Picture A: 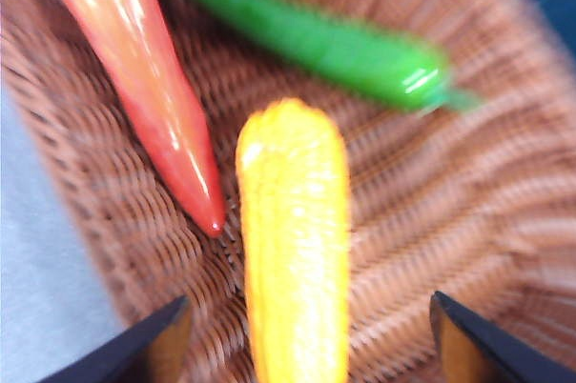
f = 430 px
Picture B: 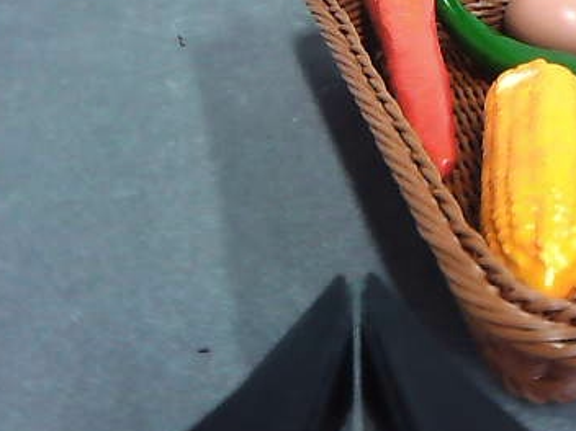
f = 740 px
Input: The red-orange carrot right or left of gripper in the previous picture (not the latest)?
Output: Left
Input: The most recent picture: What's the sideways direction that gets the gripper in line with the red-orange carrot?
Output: Right
